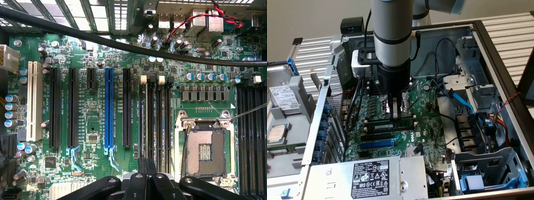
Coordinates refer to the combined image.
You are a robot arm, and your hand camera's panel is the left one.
Q1. Find the real distance, not the image one, between point column 86, row 26 and the shiny metal CPU socket near column 206, row 146.
A1. 20.0 cm.

Q2. Any idea how far point column 57, row 130 is from point column 186, row 28?
A2. 19.2 cm.

Q3. Does the gap between the lens and point column 105, row 119 exceed 10 cm? Yes or no?
A3. Yes.

Q4. please estimate depth for point column 199, row 140
A4. 20.0 cm.

Q5. Report the depth value at the shiny metal CPU socket near column 206, row 146.
A5. 20.0 cm.

Q6. Please determine how far apart point column 199, row 140 and point column 182, row 51 are.
A6. 11.1 cm.

Q7. Let me know whether point column 186, row 28 is farther from the camera than 10 cm. Yes or no?
A7. Yes.

